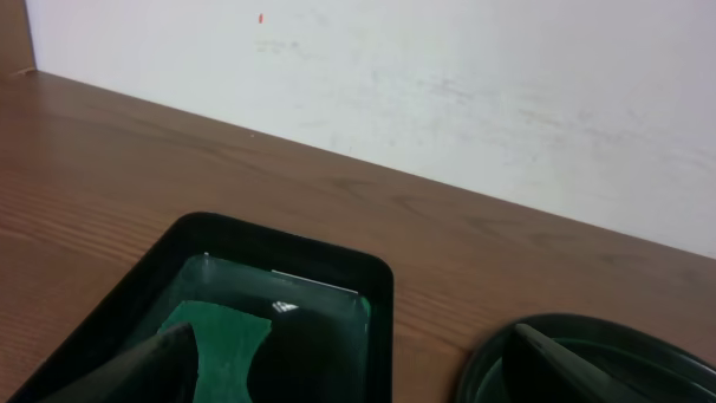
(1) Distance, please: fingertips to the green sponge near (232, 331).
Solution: The green sponge near (232, 331) is 20.6 centimeters away.
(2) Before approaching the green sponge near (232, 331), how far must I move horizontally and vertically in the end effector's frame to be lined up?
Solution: Move the gripper 8.5 centimeters to the left and 12.8 centimeters down.
